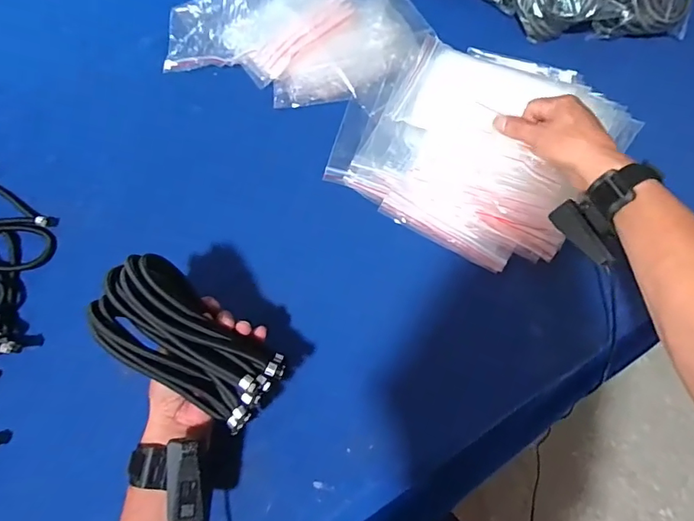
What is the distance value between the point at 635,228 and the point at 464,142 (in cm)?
26.1

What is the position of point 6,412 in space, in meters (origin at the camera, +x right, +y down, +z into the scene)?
(-0.387, 0.173, 0.533)

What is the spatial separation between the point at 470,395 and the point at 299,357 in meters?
0.191

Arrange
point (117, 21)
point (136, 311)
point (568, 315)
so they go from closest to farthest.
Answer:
point (136, 311) → point (568, 315) → point (117, 21)

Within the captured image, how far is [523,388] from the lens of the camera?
1.667ft

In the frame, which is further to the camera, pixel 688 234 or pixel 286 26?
pixel 286 26

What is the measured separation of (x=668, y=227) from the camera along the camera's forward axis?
372 millimetres

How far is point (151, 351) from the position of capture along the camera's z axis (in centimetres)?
44.6

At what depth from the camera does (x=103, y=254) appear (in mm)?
603

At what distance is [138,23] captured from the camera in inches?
38.22

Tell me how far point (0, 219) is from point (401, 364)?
550 millimetres

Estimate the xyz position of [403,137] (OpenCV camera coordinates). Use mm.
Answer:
(74, -162, 616)

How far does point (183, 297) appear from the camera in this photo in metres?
0.444

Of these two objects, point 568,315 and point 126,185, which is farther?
point 126,185

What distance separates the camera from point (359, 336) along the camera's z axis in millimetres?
533

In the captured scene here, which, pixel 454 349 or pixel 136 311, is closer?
pixel 136 311

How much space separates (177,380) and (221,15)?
0.551m

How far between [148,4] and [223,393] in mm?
896

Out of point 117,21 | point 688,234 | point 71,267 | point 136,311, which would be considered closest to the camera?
point 688,234

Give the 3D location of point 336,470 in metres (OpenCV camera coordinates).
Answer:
(-0.011, 0.215, 0.481)

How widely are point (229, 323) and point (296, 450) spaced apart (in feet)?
0.508

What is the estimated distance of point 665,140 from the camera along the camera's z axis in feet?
2.152

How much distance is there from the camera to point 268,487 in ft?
1.581
